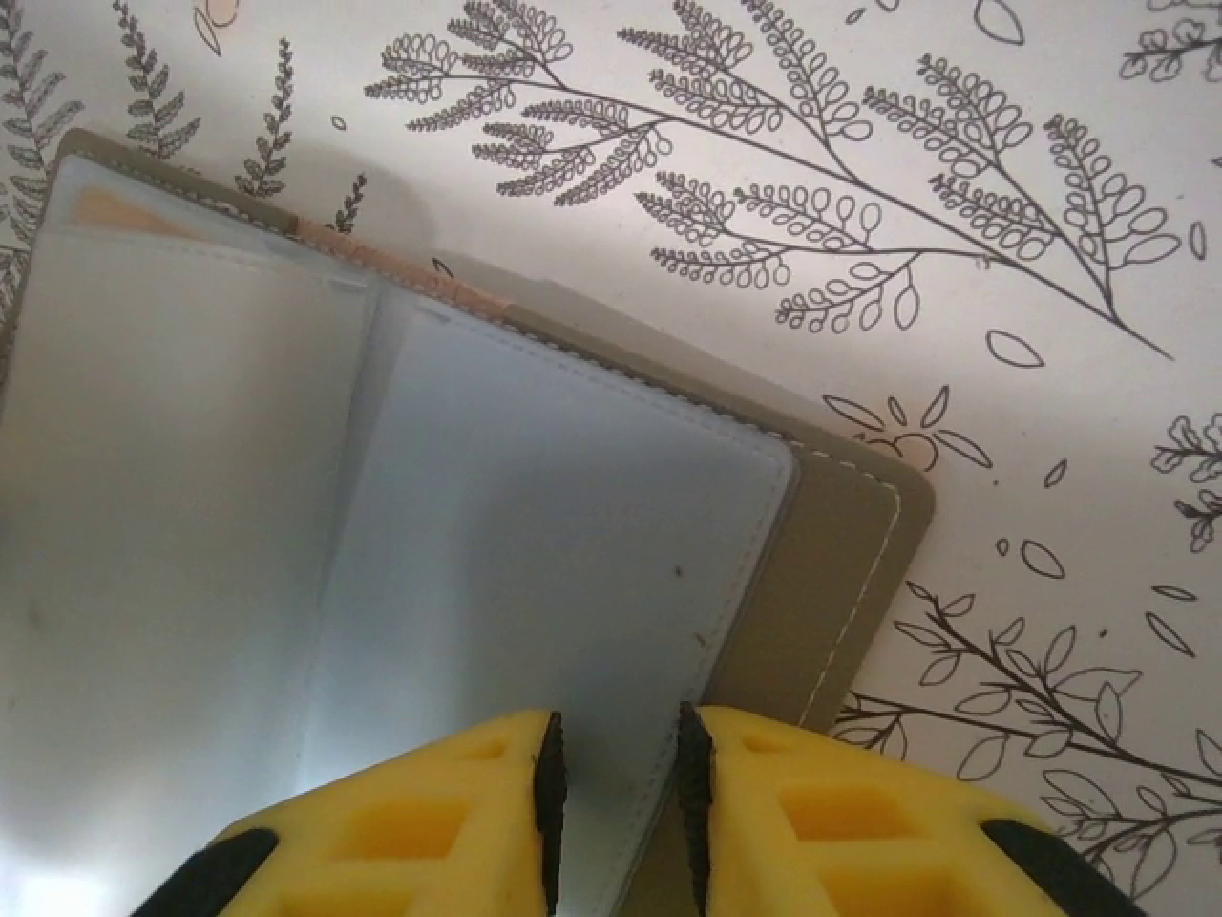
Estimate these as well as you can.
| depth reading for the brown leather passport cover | 8.6 centimeters |
